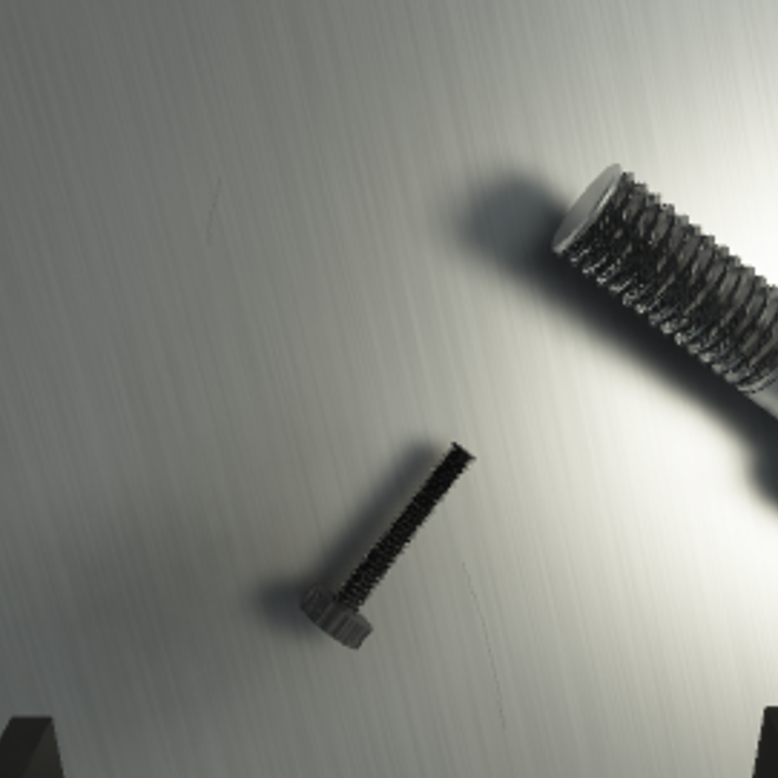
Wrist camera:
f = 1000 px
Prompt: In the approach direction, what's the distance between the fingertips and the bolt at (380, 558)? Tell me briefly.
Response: Roughly 7 centimeters.

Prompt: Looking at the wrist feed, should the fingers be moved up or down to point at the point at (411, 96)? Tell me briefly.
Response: It's up.

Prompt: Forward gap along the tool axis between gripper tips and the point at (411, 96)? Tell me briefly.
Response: Looks like 10 centimeters.

